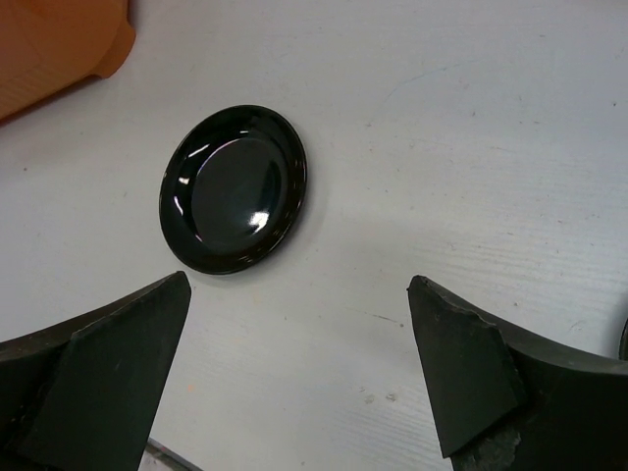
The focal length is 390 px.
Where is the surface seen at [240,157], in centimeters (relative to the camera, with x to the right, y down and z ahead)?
(-6.5, -7.4, 34.0)

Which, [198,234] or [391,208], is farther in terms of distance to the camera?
[198,234]

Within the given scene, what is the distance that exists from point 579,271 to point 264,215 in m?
0.223

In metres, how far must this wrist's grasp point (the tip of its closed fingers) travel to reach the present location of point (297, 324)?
0.153

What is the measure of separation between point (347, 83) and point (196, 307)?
0.231 meters

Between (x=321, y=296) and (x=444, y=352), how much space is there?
0.183 meters

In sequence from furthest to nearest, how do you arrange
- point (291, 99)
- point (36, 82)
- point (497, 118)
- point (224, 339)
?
point (36, 82)
point (291, 99)
point (224, 339)
point (497, 118)

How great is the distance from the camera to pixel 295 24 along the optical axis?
35.5cm

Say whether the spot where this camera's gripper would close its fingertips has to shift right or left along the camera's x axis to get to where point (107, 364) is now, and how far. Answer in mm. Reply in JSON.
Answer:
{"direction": "left", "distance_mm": 43}

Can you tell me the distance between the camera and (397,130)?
0.293m

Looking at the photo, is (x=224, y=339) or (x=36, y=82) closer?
(x=224, y=339)

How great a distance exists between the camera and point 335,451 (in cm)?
26.4

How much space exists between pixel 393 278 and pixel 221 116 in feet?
0.689

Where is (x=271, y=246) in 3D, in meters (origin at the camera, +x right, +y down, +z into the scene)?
(-0.033, 0.004, 0.298)

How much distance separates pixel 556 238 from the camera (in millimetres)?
235

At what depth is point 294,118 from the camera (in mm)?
335

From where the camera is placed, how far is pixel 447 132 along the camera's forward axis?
0.907 feet

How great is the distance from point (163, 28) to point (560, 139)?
42.1 cm

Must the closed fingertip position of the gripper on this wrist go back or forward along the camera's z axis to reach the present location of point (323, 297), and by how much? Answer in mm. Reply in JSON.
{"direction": "forward", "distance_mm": 141}

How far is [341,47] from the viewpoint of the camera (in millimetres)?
329

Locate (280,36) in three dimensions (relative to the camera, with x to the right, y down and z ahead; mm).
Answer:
(-32, -193, 360)

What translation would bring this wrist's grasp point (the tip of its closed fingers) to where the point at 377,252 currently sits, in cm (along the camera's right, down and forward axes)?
(5.2, -0.8, 13.1)

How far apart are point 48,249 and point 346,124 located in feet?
1.228

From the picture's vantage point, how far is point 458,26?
28.9cm

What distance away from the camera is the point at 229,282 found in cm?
32.8

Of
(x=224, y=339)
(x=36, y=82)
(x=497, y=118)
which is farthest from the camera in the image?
(x=36, y=82)

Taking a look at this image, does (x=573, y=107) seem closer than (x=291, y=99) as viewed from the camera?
Yes
